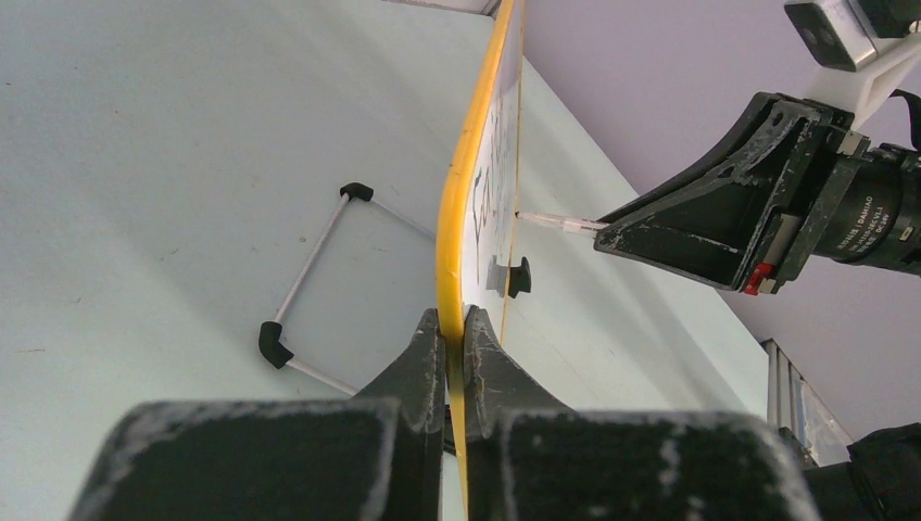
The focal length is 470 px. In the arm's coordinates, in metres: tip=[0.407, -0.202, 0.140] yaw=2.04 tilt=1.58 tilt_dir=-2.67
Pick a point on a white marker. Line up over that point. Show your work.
White marker: at (580, 227)
Spot straight below the gripper: (301, 447)
Offset right in the picture ~ 0.109 m
Offset up in the picture ~ 0.125 m
Picture right, in the arm's axes = (cos(yaw), sin(yaw)) = (cos(2.04), sin(2.04)) = (-0.452, 0.892)
Picture up, in the arm's axes = (-sin(yaw), cos(yaw)) = (-0.892, -0.452)
Move = offset right * picture right + offset up * picture up = 0.109 * (-0.452, 0.892) + 0.125 * (-0.892, -0.452) = (-0.161, 0.041) m
Target = tip + move = (0.407, -0.202) + (-0.161, 0.041) = (0.246, -0.161) m
Distance to move = sqrt((-0.161)**2 + 0.041**2) = 0.166 m
Already lined up (within 0.02 m)? 0.166 >= 0.02, so no
